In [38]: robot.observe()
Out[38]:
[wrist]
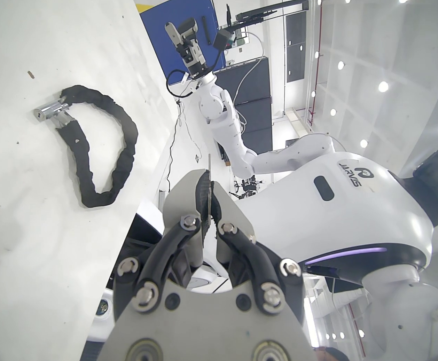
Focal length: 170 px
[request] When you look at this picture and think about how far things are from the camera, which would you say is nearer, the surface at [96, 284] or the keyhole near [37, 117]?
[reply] the keyhole near [37, 117]
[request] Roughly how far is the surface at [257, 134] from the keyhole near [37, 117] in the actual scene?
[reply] about 477.1 cm
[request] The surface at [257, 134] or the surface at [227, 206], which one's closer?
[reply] the surface at [227, 206]
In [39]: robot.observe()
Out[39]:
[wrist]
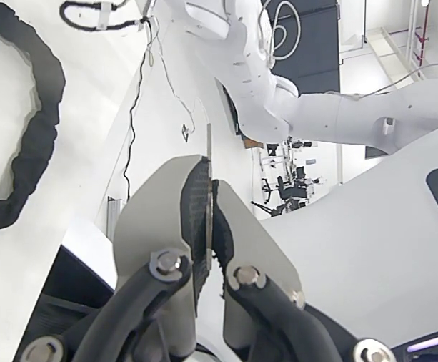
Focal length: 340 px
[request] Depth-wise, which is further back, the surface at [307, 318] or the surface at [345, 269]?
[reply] the surface at [345, 269]
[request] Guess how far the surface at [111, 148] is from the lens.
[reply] about 170.0 cm
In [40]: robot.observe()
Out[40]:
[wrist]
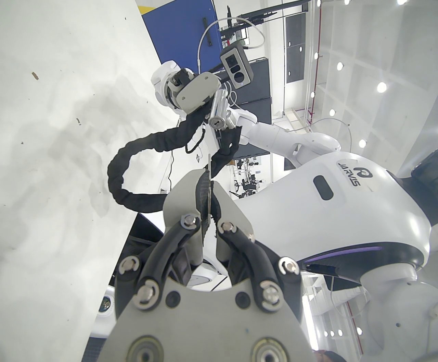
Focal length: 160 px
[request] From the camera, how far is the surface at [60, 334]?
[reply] about 18.3 cm
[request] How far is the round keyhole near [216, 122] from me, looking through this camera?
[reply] about 18.7 cm
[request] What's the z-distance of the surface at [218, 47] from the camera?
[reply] about 95.2 cm
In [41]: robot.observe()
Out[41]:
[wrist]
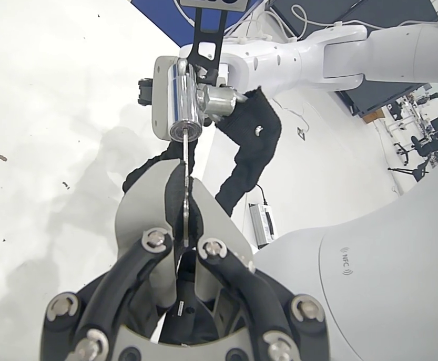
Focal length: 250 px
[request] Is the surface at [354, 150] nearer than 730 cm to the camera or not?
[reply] yep
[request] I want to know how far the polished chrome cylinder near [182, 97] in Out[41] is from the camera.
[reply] about 13.7 cm
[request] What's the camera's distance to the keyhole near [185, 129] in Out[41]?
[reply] about 13.7 cm
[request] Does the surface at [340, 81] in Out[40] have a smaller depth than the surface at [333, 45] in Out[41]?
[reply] nope
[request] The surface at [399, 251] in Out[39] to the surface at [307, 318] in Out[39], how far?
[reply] about 33.3 cm
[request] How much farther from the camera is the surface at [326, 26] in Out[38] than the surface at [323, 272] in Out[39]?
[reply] 396.5 cm
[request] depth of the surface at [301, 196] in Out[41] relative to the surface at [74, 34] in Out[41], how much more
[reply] about 176.5 cm
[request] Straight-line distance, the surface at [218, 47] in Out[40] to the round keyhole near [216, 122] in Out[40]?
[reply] about 107.3 cm
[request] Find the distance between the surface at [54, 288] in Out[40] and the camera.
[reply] about 19.3 cm
